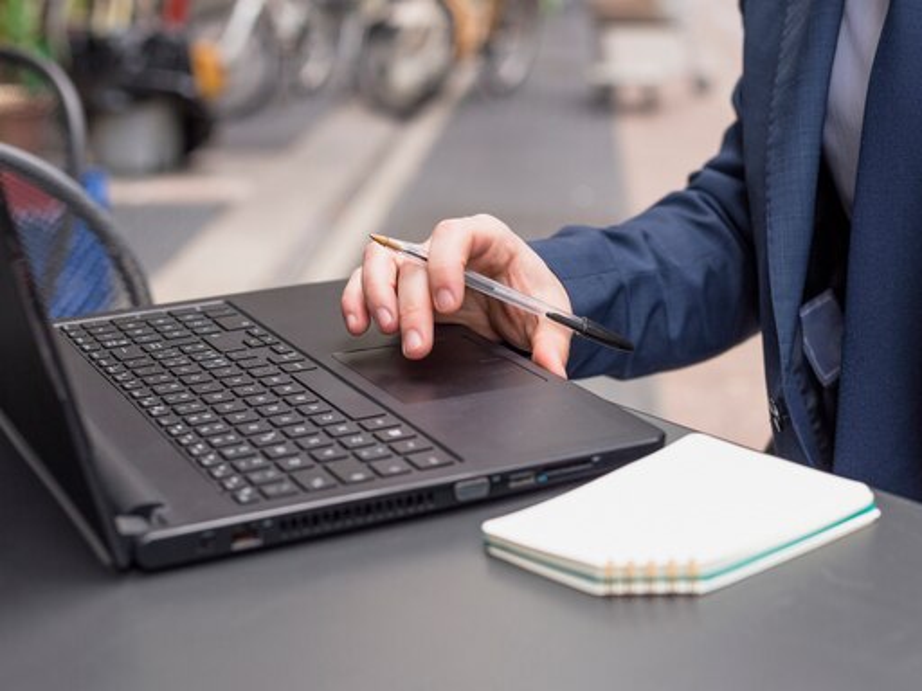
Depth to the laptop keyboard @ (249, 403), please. I'd say 110.0 centimeters.
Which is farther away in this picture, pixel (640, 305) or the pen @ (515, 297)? Pixel (640, 305) is further.
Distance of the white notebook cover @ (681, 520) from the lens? Its depth is about 98.6 centimeters.
